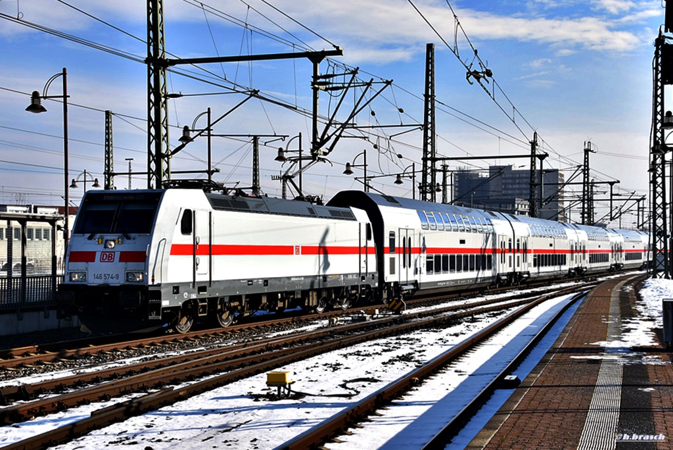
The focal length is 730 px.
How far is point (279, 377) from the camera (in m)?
11.19
